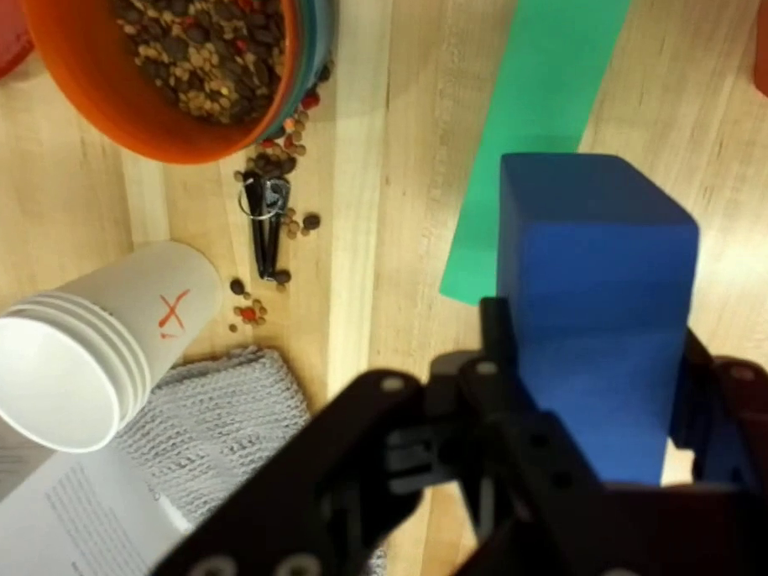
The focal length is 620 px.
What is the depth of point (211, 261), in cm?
38.3
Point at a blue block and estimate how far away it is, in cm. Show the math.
Position in the image: (596, 237)
Edge pixels: (512, 314), (687, 322)
Span in pixels = sqrt((687 - 512)^2 + (322 - 314)^2) = 175 px
Real span ≈ 3.7 cm
Depth = focal length * real span / span in pixels = 620 * 3.7 / 175 = 13.1 cm
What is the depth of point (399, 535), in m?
0.458
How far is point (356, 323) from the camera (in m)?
0.380
